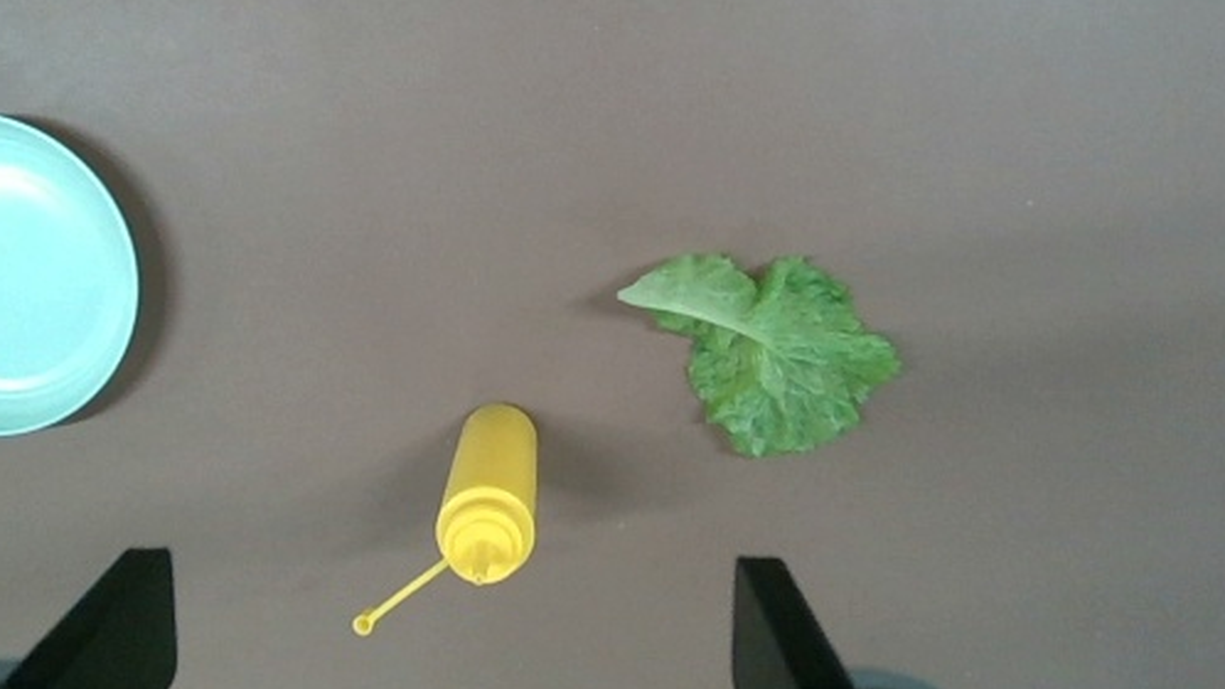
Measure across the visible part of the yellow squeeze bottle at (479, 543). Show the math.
Actual span ≈ 4.6 cm
Edge pixels: (436, 519), (520, 566)
Apparent span = √((520 - 436)² + (566 - 519)²) = 96 px
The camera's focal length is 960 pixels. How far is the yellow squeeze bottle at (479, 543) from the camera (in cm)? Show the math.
Distance = focal length · actual span / apparent span = 960 · 4.6 / 96 = 46.0 cm
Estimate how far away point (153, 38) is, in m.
0.568
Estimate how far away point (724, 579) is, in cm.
60.2
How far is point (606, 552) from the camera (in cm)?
60.3
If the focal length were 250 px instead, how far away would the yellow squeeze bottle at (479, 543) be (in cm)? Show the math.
Distance = focal length · actual span / apparent span = 250 · 4.6 / 96 = 12.0 cm
